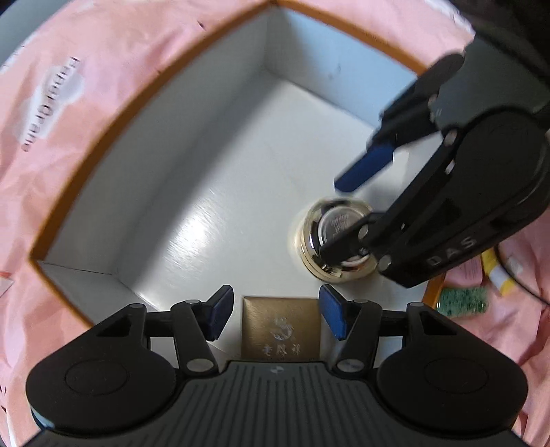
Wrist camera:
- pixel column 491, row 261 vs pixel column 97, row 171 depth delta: 7.9 centimetres.
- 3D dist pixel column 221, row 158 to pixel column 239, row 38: 12.5 centimetres.
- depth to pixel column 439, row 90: 9.7 centimetres.
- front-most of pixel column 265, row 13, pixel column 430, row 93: Pixel column 430, row 93.
